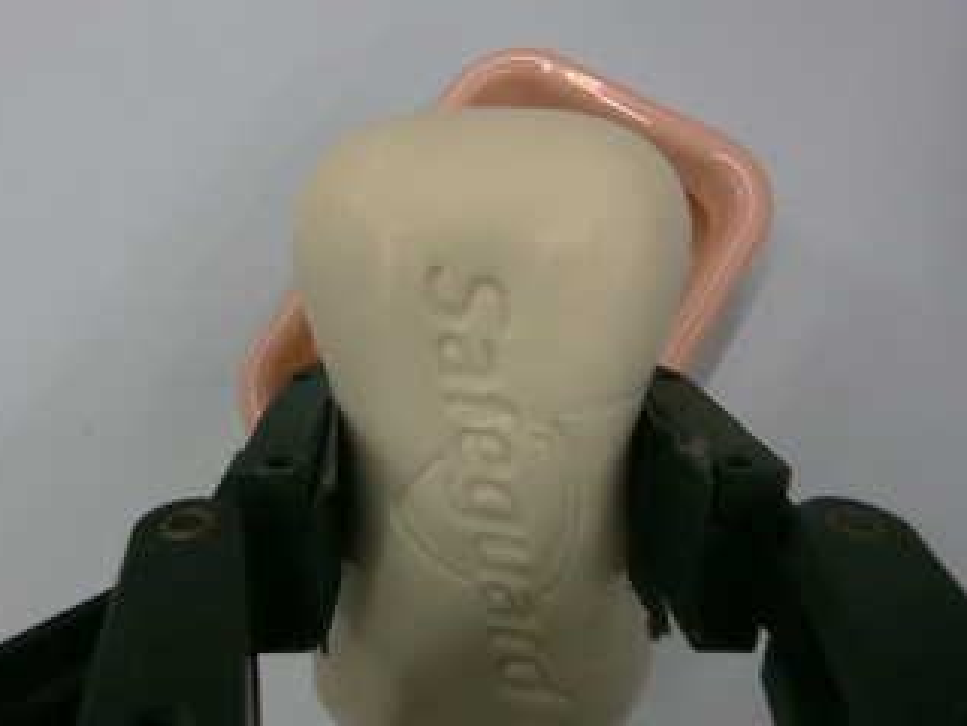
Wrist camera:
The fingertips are 67 mm off the table.
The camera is 179 mm above the table.
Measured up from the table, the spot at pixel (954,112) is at 0 mm.
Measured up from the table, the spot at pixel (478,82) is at 30 mm.
